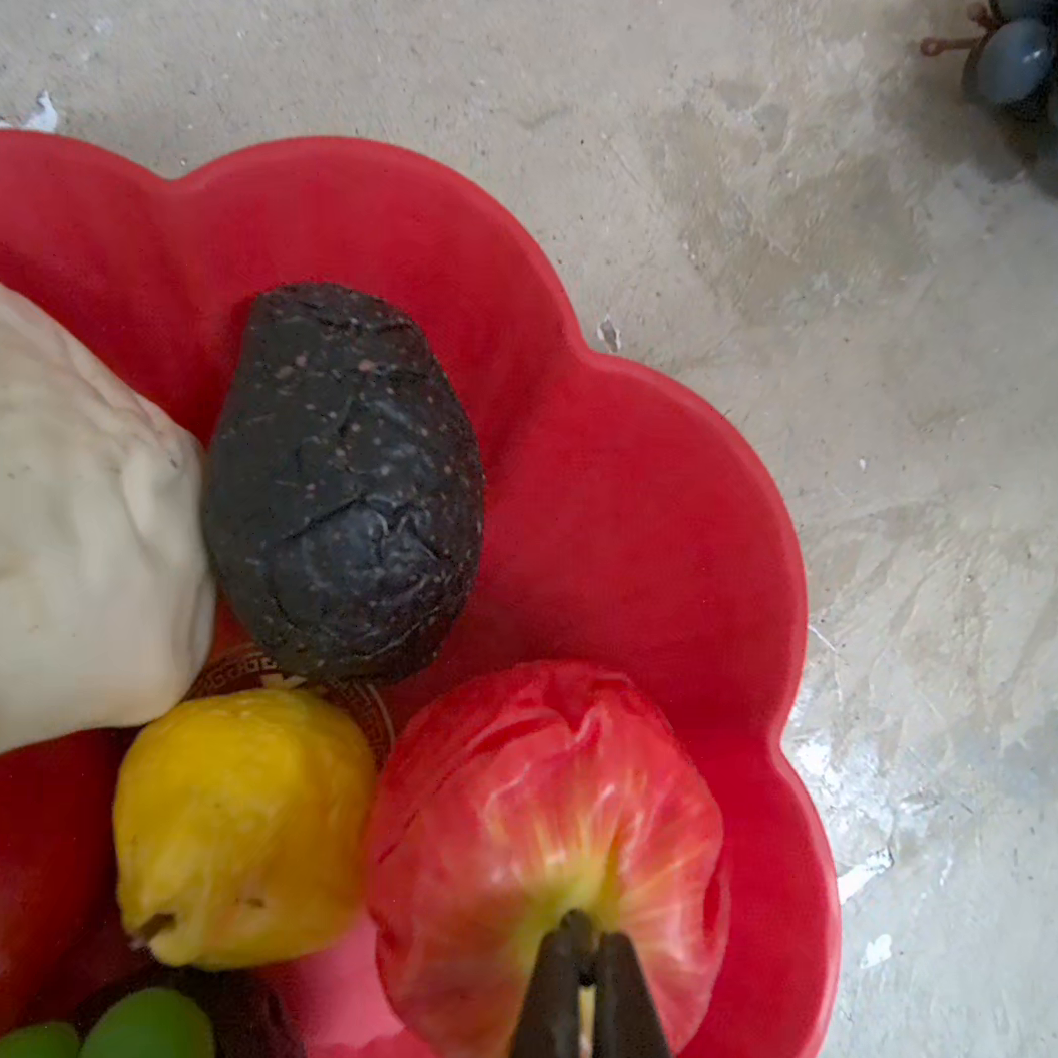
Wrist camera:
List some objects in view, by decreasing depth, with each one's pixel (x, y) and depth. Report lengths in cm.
- black avocado: [343, 503], 12.7 cm
- yellow fruit: [239, 818], 12.5 cm

